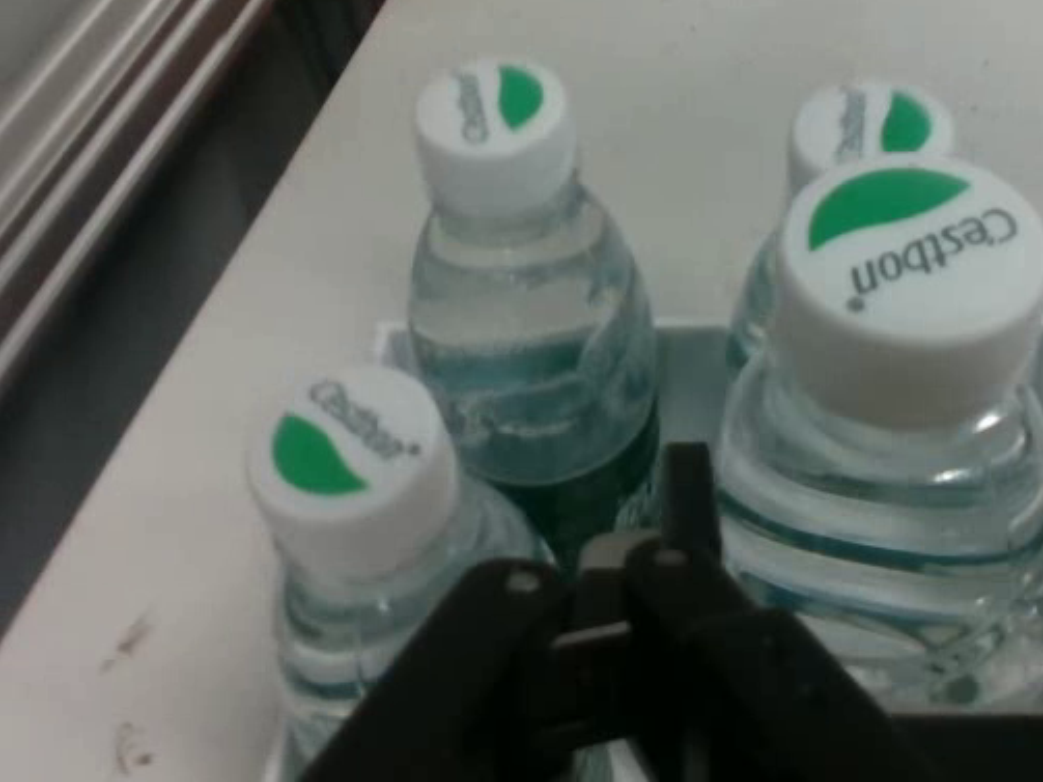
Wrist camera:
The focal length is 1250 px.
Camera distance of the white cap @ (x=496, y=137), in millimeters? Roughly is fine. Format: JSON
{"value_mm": 243}
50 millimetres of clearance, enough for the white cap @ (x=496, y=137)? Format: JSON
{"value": true}
